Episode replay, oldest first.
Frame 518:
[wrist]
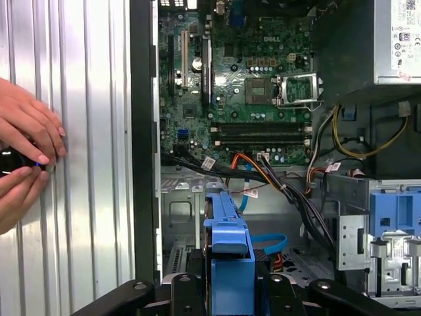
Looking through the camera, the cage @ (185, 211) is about 43 cm away.
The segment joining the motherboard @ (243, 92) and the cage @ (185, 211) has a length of 21 cm.
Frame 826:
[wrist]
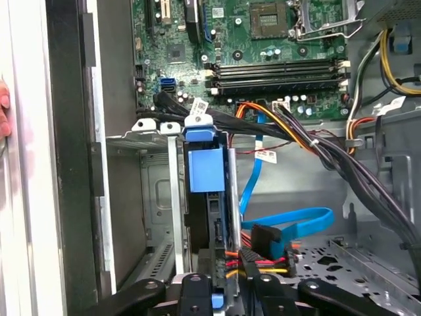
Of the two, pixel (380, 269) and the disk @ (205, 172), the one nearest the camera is the disk @ (205, 172).
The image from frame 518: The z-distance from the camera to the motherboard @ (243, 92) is 42 cm.
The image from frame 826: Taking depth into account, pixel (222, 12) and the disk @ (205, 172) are 23 cm apart.
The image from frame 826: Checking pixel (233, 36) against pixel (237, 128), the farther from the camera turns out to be pixel (233, 36).
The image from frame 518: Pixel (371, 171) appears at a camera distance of 42 cm.
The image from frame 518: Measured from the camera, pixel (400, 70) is 28 cm away.
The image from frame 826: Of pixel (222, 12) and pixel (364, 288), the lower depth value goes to pixel (364, 288).
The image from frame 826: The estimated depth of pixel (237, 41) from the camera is 30 cm.
